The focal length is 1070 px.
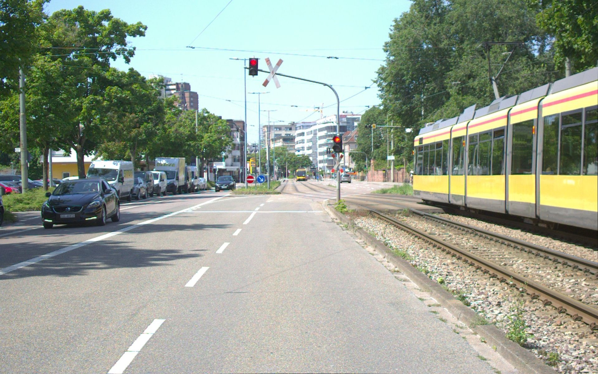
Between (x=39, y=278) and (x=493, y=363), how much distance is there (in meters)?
8.53

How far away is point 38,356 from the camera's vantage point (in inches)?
347

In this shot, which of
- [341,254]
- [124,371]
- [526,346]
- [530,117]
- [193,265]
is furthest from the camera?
[530,117]

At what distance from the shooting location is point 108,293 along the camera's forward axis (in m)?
13.3

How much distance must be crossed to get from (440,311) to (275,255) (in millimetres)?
7942

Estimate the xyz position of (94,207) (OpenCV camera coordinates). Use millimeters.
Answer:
(-5940, 707, 31336)

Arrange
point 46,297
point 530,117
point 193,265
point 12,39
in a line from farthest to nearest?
point 12,39, point 530,117, point 193,265, point 46,297

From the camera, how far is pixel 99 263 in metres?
17.9

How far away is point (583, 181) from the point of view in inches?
815

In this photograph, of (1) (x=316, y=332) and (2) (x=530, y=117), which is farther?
(2) (x=530, y=117)

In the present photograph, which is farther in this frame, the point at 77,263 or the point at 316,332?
the point at 77,263

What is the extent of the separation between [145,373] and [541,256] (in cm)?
1290

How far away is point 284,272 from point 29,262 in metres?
4.70

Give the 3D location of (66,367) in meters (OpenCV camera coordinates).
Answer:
(-1.78, 1.42, 8.24)

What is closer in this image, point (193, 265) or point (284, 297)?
point (284, 297)

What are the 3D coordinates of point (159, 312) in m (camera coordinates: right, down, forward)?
(-1.49, 1.38, 11.53)

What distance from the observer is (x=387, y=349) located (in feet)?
29.6

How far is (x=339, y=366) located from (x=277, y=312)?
3113mm

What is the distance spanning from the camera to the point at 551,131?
2362cm

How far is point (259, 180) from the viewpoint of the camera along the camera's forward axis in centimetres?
7779

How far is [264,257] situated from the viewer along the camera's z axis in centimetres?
1902

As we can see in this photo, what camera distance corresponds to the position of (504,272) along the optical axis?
1554 cm

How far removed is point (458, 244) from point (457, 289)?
957 cm
